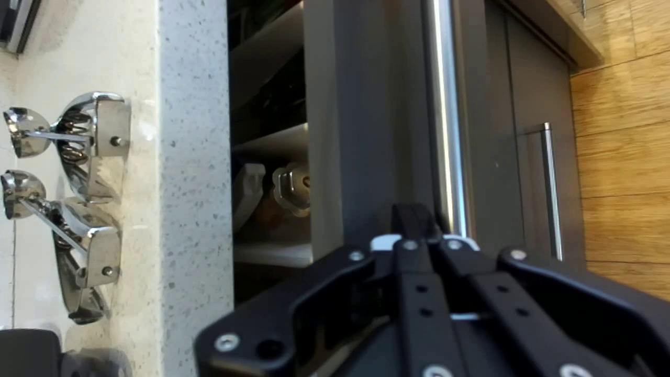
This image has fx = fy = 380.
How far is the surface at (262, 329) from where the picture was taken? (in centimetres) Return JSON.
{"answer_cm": 9.0}
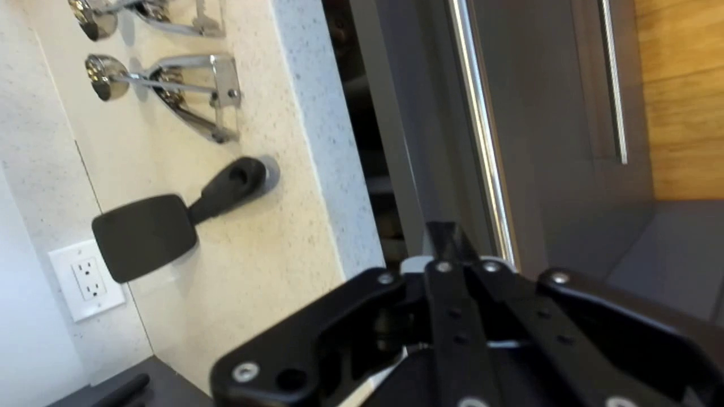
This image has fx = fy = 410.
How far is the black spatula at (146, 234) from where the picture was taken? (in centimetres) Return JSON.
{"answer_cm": 41.0}
